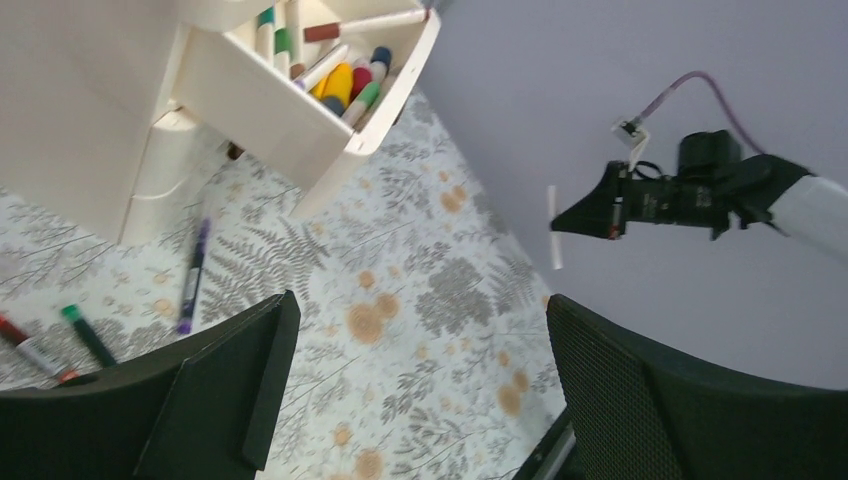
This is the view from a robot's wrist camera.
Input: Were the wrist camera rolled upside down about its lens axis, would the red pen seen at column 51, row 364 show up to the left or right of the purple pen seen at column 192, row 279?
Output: Right.
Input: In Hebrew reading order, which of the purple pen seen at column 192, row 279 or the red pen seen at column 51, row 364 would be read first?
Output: The purple pen.
